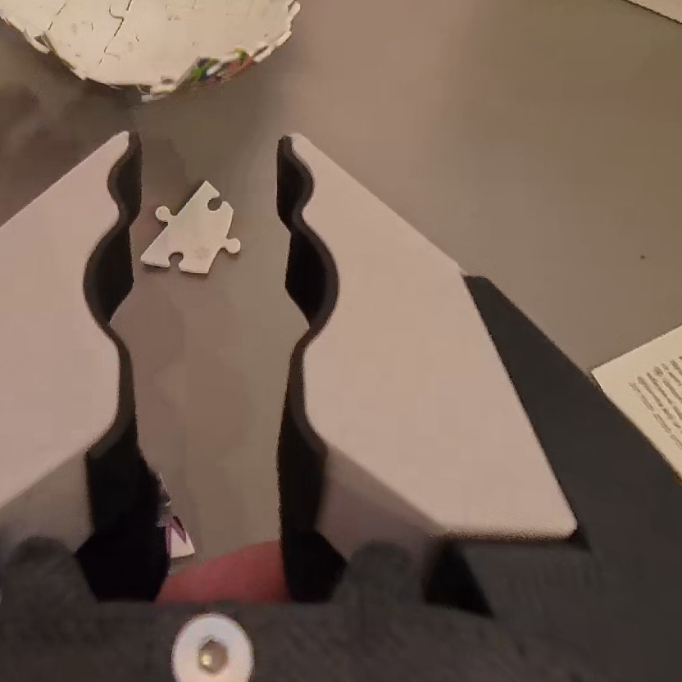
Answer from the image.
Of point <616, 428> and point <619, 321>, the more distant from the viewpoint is point <619, 321>.
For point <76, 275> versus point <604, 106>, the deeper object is point <604, 106>.
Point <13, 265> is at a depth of 8.6 cm.
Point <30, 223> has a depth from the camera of 9.4 cm.
